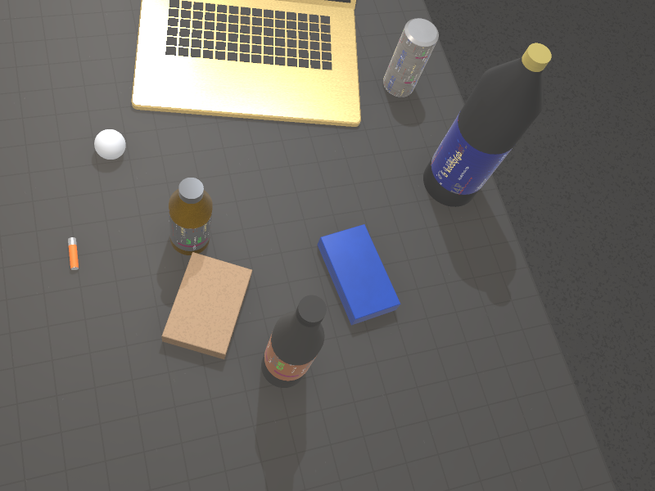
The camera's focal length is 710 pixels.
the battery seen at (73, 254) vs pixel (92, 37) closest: The battery seen at (73, 254).
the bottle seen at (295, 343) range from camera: 78.7 cm.
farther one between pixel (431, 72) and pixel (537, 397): Pixel (431, 72).
